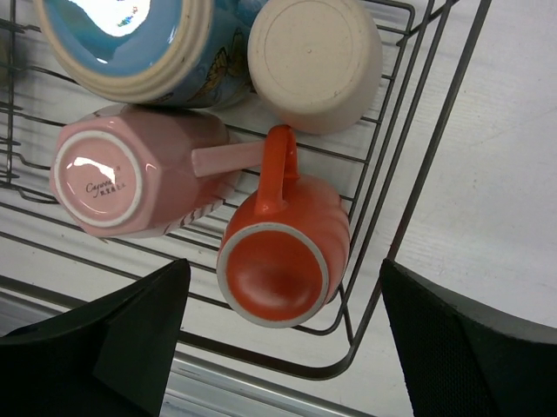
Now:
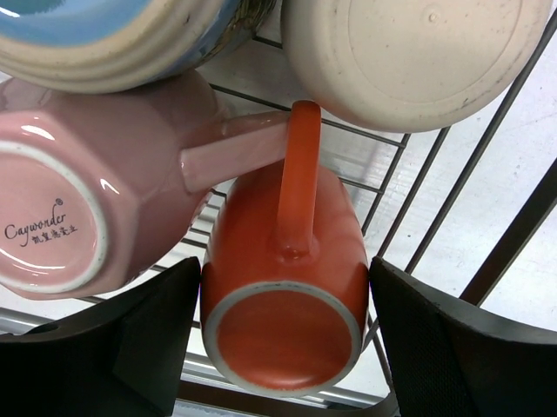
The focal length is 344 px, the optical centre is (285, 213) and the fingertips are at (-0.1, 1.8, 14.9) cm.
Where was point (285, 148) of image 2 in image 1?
[261, 151]
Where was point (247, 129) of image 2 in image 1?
[241, 144]
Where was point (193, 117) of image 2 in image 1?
[206, 136]
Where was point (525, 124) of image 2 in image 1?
[472, 145]
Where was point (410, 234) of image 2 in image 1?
[386, 242]
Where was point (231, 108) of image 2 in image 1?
[238, 140]
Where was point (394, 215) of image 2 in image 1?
[369, 223]
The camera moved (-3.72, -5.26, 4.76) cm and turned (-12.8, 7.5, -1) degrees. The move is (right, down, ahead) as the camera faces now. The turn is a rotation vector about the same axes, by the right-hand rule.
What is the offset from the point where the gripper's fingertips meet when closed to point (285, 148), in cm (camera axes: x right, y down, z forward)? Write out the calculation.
Same point in image 1: (261, 151)
Lens distortion: small
With the camera's turn undone = (261, 151) rotated by (12.8, -7.5, 1) degrees = (213, 64)
Parallax in y = 64 - 148 = -84 px
Pixels from centre = 64 - 213 = -149 px
Depth = (focal length × move down - pixels from centre × move ahead) / parallax = (344 × (-5.26) - (-149) × 4.76) / (-84) = (-1809.44 - (-709.24)) / (-84) = -1100.2 / (-84) = 13.1 cm
Right of the camera = (x - centre x) × depth / focal length = (285 - 285) × 13.1 / 344 = 0.0 cm
Down from the camera = (y - centre y) × depth / focal length = (148 - 213) × 13.1 / 344 = -2.5 cm
Offset = (right, down, depth) - fingertips = (0.0, -2.5, 13.1) - (-0.1, 1.8, 14.9) = (0.1, -4.3, -1.8) cm
Would closing now pinch that exact spot? no
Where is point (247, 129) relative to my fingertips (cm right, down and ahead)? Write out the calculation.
Same point in image 1: (241, 144)
Lens distortion: small
With the camera's turn undone = (241, 144) rotated by (12.8, -7.5, 1) degrees = (191, 54)
Parallax in y = 54 - 129 = -75 px
Pixels from centre = 54 - 213 = -159 px
Depth = (focal length × move down - pixels from centre × move ahead) / parallax = (344 × (-5.26) - (-159) × 4.76) / (-75) = (-1809.44 - (-756.84)) / (-75) = -1052.6 / (-75) = 14.0 cm
Right of the camera = (x - centre x) × depth / focal length = (247 - 285) × 14.0 / 344 = -1.5 cm
Down from the camera = (y - centre y) × depth / focal length = (129 - 213) × 14.0 / 344 = -3.4 cm
Offset = (right, down, depth) - fingertips = (-1.5, -3.4, 14.0) - (-0.1, 1.8, 14.9) = (-1.4, -5.2, -0.9) cm
Would closing now pinch that exact spot? no
